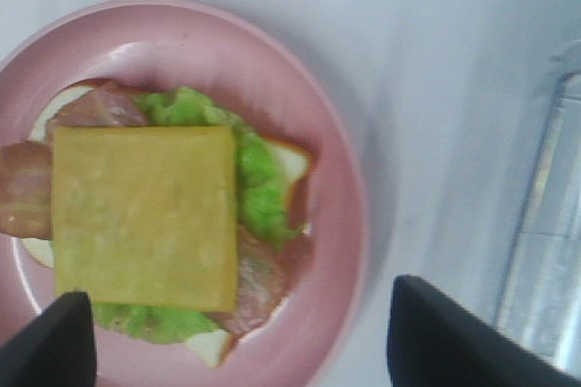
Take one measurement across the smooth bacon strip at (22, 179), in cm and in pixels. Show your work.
True size ≈ 4.6 cm
Edge pixels: (21, 236), (23, 141)
Size in pixels = sqrt((23 - 21)^2 + (236 - 141)^2) = 95 px
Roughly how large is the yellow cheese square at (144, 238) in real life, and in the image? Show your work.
True size ≈ 7.9 cm
Edge pixels: (144, 128), (144, 304)
Size in pixels = 304 - 128 = 176 px
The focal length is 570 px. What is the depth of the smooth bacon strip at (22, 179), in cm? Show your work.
Distance = focal length * true size / size in pixels = 570 * 4.6 / 95 = 27.6 cm
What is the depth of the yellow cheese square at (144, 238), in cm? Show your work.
Distance = focal length * true size / size in pixels = 570 * 7.9 / 176 = 25.6 cm
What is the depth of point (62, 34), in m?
0.263
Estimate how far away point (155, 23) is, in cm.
26.0
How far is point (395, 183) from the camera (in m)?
0.260
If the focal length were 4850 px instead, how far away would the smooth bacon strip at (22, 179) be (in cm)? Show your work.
Distance = focal length * true size / size in pixels = 4850 * 4.6 / 95 = 234.8 cm
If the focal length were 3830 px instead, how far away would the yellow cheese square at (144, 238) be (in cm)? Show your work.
Distance = focal length * true size / size in pixels = 3830 * 7.9 / 176 = 171.9 cm
